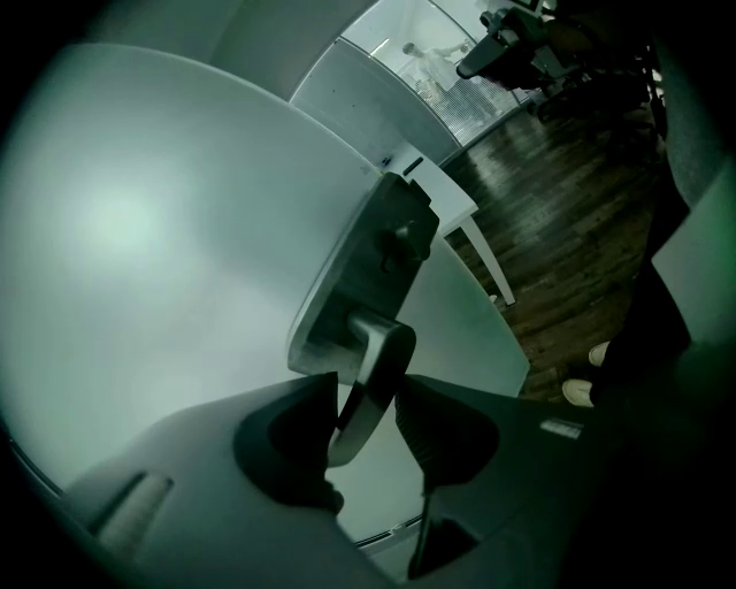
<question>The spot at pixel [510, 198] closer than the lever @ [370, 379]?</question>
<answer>no</answer>
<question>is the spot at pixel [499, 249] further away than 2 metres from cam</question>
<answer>no</answer>
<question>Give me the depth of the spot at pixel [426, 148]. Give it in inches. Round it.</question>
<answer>About 82 inches from the camera.</answer>
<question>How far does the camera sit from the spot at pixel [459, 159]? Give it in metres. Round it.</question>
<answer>I'd say 1.99 metres.</answer>
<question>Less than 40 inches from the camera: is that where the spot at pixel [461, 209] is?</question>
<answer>yes</answer>
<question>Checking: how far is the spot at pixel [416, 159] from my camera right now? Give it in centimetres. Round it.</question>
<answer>About 97 centimetres from the camera.</answer>
